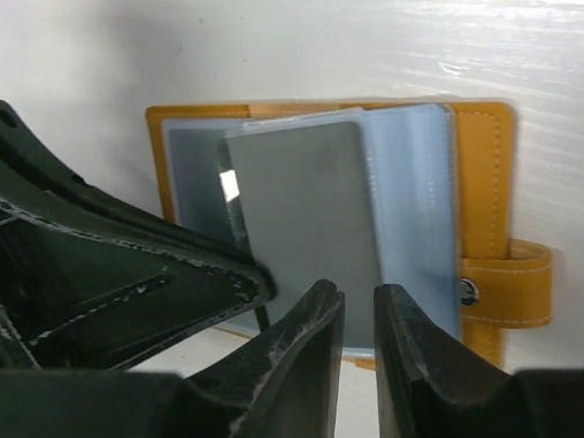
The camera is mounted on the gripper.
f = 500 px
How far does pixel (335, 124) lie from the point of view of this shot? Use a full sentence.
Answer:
From the viewpoint of this photo, pixel (335, 124) is 0.170 m away.
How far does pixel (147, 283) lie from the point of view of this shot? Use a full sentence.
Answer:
From the viewpoint of this photo, pixel (147, 283) is 0.189 m away.
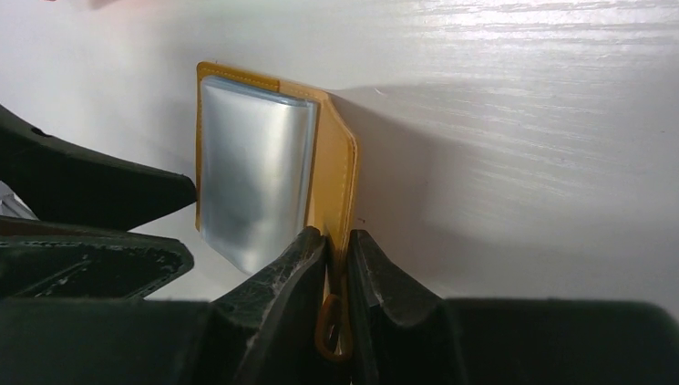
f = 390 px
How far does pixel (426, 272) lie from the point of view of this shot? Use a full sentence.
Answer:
From the viewpoint of this photo, pixel (426, 272) is 0.162 m away.
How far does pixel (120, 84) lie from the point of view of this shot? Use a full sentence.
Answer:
From the viewpoint of this photo, pixel (120, 84) is 0.286 m away.
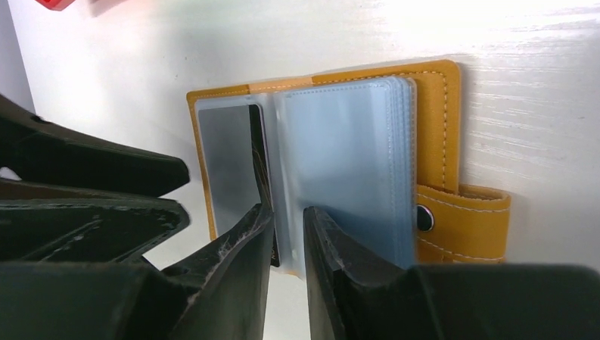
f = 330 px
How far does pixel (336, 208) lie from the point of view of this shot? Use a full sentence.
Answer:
From the viewpoint of this photo, pixel (336, 208) is 0.139 m away.
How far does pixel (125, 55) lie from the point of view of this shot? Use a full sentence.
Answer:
From the viewpoint of this photo, pixel (125, 55) is 0.260 m away.
